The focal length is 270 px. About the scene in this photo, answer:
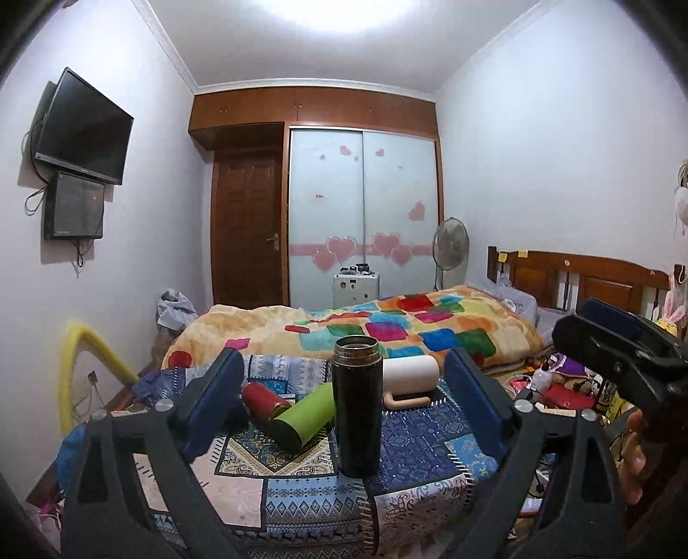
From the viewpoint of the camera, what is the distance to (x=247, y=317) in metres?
1.046

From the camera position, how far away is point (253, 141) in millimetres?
2522

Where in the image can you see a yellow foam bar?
[66,376]

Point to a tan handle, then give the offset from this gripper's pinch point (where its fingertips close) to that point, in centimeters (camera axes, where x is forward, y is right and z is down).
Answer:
(407, 404), offset (34.4, 12.6, 21.9)

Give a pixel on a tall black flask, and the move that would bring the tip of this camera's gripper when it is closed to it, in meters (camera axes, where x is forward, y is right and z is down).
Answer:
[357, 406], offset (0.159, 0.016, 0.120)

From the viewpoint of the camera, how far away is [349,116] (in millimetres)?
2228

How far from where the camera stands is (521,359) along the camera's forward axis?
0.917 m

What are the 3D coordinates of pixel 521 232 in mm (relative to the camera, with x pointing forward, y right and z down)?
(1442, 1162, -294)

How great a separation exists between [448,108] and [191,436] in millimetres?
2875

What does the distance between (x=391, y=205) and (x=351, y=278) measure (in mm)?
866

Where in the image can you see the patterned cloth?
(301, 507)

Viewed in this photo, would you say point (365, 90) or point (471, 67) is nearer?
point (471, 67)

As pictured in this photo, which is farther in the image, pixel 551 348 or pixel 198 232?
pixel 198 232

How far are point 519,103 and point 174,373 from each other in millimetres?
2325

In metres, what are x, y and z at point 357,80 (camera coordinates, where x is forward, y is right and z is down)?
(2.127, 0.126, -1.979)

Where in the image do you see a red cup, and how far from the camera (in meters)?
(264, 400), 0.427 meters

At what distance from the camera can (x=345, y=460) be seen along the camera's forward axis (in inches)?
11.75

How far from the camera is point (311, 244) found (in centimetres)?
237.1

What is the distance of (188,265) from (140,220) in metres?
0.957

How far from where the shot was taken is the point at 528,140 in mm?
1210

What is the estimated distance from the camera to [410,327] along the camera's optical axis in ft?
3.546

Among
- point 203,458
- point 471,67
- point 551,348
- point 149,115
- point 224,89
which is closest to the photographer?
point 203,458

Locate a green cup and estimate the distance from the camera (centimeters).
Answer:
[303, 415], 38.1 centimeters
